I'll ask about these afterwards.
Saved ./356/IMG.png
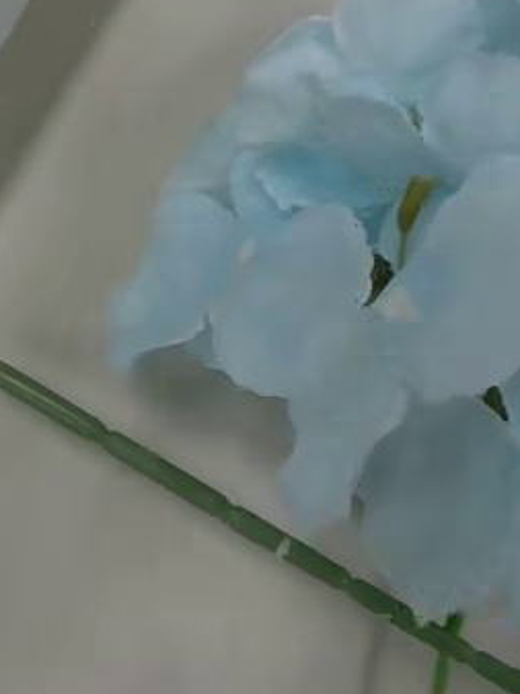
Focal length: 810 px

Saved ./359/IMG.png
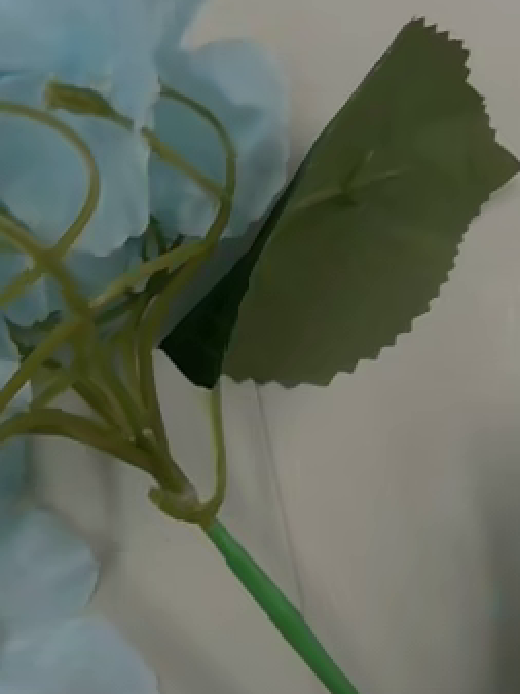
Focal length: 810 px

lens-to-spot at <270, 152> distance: 13.6cm
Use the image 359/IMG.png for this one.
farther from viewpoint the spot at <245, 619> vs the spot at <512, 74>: the spot at <512, 74>
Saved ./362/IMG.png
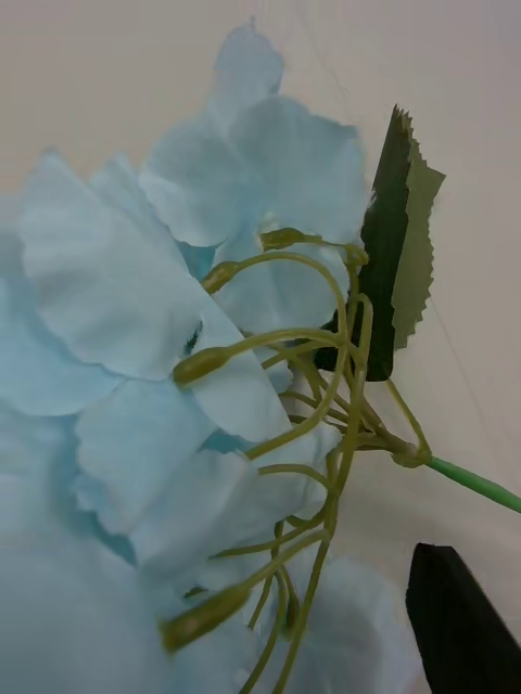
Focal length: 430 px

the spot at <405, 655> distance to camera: 12.6cm
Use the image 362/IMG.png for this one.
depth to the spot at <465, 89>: 22.7cm
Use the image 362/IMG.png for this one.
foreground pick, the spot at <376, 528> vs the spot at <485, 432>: the spot at <376, 528>
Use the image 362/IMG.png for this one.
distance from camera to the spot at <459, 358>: 16.7cm
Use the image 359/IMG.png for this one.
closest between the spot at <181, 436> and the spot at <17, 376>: the spot at <17, 376>
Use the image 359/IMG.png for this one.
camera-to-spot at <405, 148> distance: 18.6cm
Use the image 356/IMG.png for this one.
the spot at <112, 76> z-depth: 20.6cm
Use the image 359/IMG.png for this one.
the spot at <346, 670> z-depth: 17.2cm
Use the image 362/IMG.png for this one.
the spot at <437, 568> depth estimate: 9.8cm
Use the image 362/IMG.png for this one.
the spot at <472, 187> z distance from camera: 20.2cm
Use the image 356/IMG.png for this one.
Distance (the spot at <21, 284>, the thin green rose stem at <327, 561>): 10.3cm
